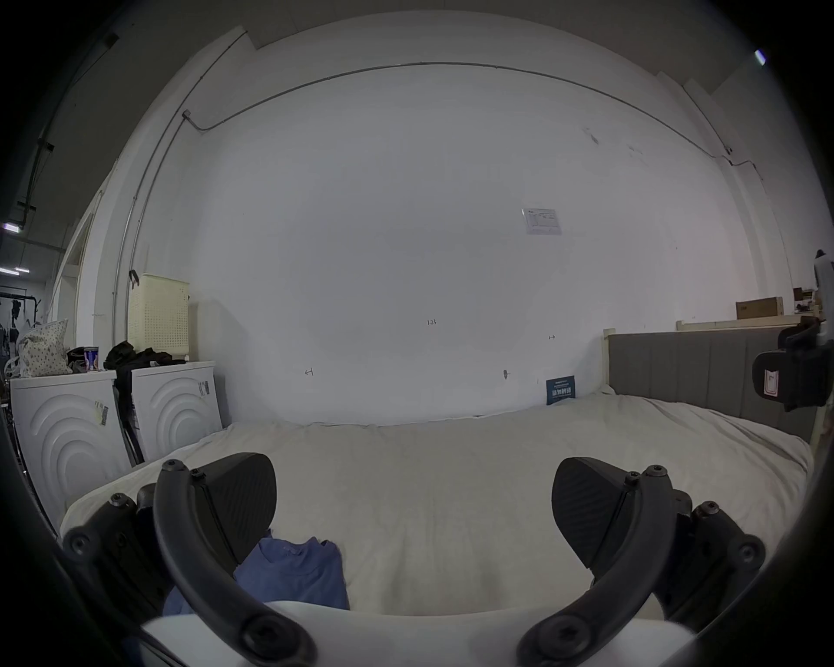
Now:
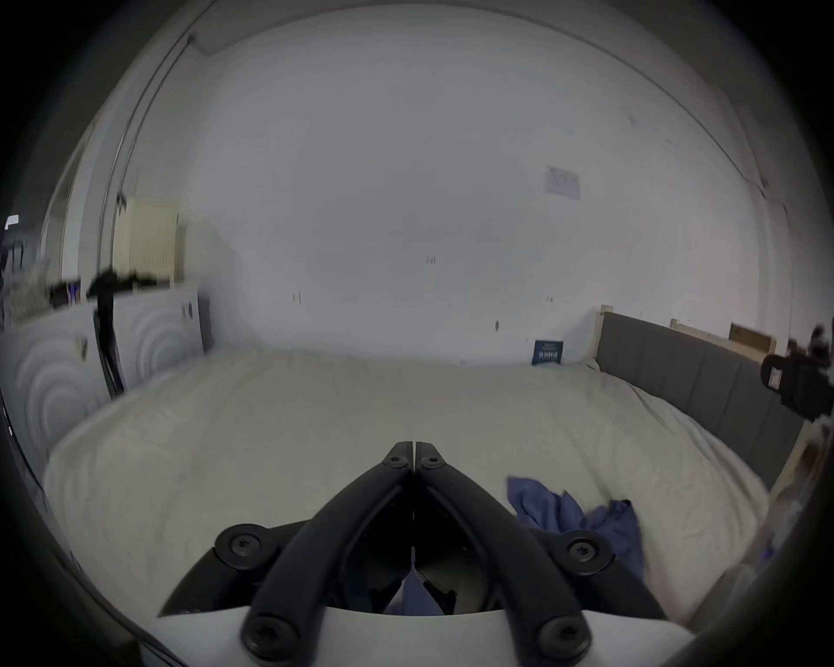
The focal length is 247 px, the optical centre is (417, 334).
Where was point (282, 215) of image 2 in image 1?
[287, 295]
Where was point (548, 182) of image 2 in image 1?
[527, 226]
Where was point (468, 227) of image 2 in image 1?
[461, 285]
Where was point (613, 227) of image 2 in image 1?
[598, 251]
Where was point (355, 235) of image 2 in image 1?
[357, 309]
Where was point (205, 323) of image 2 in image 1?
[222, 401]
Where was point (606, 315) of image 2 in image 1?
[610, 339]
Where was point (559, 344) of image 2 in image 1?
[570, 379]
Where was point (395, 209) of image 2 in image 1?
[391, 279]
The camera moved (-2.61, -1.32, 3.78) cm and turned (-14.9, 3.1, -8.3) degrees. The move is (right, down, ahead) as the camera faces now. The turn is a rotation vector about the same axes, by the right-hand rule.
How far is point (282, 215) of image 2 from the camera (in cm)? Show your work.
Match in image 1: (287, 295)
Lens distortion: too large to triangulate
Depth by eye ≈ 102.6 cm
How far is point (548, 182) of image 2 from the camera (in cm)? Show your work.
Match in image 1: (527, 226)
Lens distortion: too large to triangulate
Depth by eye ≈ 98.9 cm
